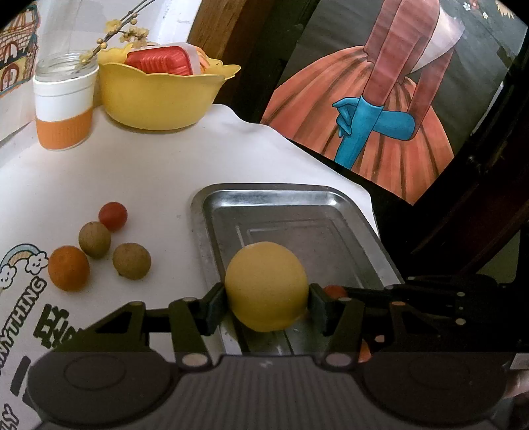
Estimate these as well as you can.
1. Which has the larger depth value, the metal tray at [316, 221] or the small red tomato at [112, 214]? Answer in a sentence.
Of the metal tray at [316, 221] and the small red tomato at [112, 214], the more distant from the viewpoint is the metal tray.
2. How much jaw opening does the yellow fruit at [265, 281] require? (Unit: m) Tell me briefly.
In reality, the yellow fruit at [265, 281] is 0.047 metres wide.
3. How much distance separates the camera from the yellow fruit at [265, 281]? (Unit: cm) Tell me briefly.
The depth of the yellow fruit at [265, 281] is 13.1 centimetres.
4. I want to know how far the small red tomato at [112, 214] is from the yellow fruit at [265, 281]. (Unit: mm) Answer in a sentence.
The 3D distance between the small red tomato at [112, 214] and the yellow fruit at [265, 281] comes to 130 millimetres.
